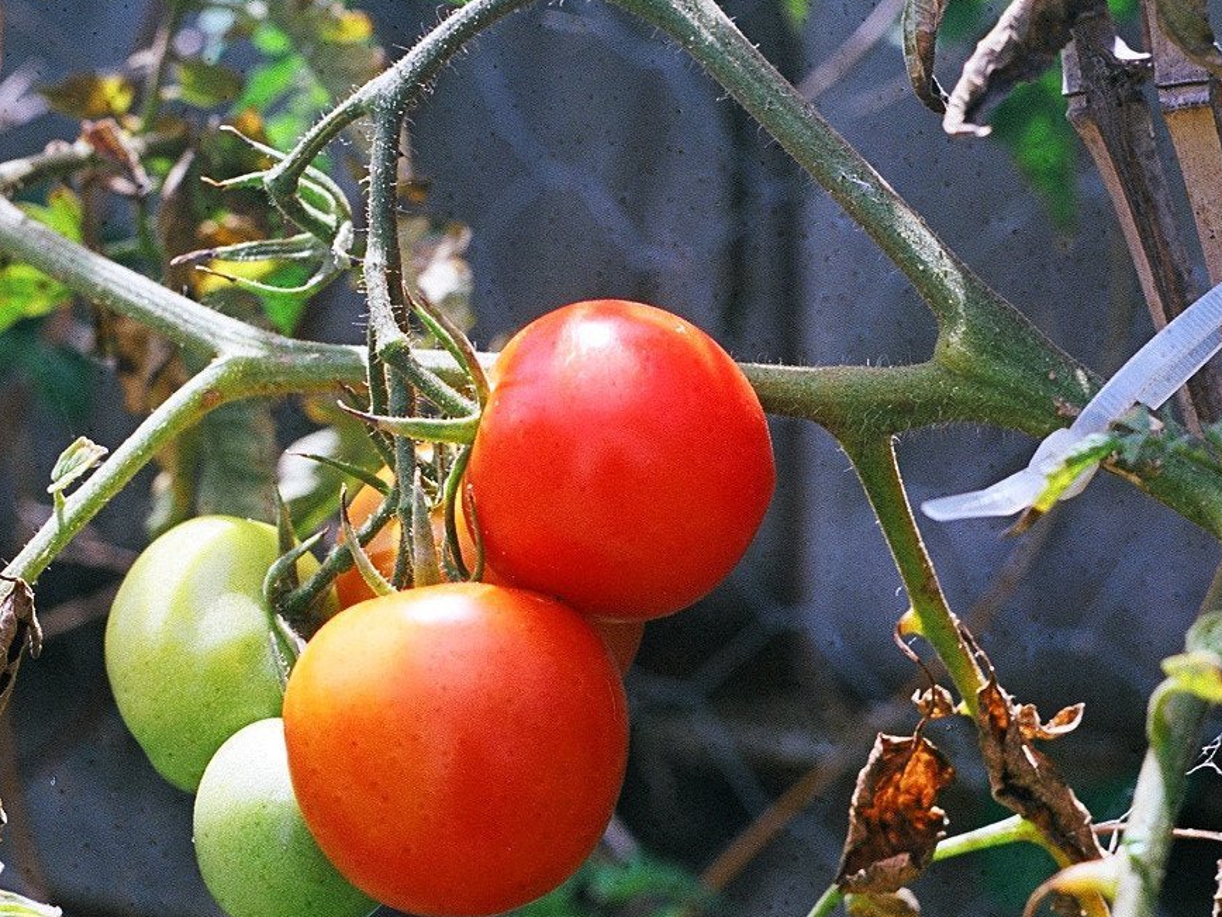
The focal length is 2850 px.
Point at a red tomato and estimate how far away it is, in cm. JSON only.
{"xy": [458, 747], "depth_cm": 49.0}
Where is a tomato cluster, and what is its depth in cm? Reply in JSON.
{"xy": [452, 666], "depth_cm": 48.8}
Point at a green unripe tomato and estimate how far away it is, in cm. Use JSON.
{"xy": [194, 643], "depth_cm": 54.4}
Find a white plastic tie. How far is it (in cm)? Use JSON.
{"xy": [1119, 396], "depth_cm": 48.4}
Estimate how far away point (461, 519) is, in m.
0.519
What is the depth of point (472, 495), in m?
0.511
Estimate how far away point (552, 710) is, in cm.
49.5
